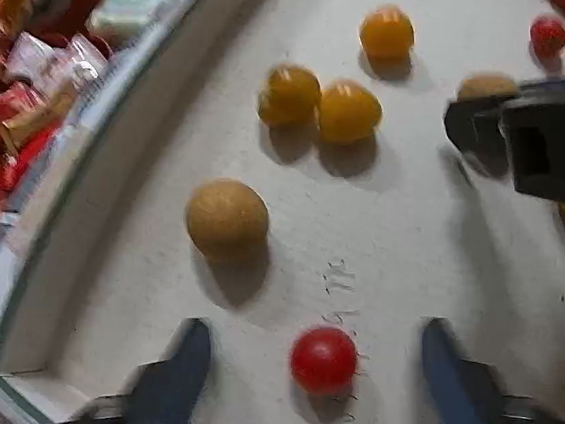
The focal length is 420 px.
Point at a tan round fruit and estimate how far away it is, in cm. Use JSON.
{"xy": [226, 214], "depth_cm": 11.9}
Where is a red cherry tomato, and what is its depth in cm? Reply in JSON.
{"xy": [324, 355], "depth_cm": 11.2}
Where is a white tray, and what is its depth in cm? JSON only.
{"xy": [384, 235], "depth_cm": 14.2}
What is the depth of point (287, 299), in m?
0.13
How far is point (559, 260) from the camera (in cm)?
14.2
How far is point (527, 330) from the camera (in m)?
0.13
